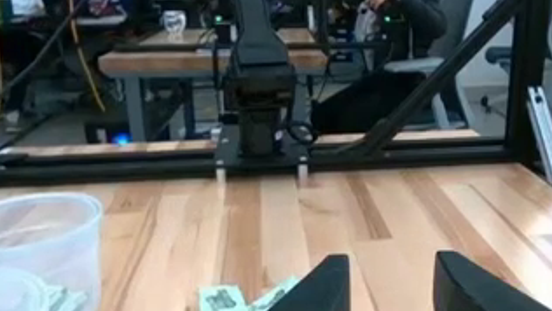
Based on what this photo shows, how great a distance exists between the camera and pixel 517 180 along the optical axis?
679mm

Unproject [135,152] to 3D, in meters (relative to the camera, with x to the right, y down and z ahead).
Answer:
(-0.192, -0.003, 0.819)

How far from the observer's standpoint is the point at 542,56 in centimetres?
68.1

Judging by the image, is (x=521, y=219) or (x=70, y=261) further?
(x=521, y=219)

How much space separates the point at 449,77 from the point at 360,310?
14.15 inches

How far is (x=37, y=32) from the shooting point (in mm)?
3699

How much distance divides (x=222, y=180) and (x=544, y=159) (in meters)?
0.407

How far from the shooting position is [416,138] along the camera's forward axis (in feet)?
2.688

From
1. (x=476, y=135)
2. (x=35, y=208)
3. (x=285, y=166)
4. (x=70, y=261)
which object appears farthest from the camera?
(x=476, y=135)

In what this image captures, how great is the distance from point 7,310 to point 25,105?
3692 mm

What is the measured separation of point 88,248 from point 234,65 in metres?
0.337

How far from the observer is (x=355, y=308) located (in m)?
0.433

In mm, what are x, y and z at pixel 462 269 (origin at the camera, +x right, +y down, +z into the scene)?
(32, 19, 92)

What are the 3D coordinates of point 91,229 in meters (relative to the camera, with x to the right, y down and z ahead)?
(-0.130, 0.053, 0.420)

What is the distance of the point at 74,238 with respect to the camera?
0.406m

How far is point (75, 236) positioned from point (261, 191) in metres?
0.307

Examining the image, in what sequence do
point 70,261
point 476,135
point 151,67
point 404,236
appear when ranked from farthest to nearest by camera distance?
point 151,67
point 476,135
point 404,236
point 70,261

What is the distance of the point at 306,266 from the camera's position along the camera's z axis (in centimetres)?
50.3

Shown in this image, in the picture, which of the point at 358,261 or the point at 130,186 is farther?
the point at 130,186

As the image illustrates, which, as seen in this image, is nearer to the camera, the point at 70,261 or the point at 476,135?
the point at 70,261

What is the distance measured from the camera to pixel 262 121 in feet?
2.411

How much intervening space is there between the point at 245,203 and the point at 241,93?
147 millimetres

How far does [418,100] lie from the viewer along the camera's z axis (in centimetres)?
70.0
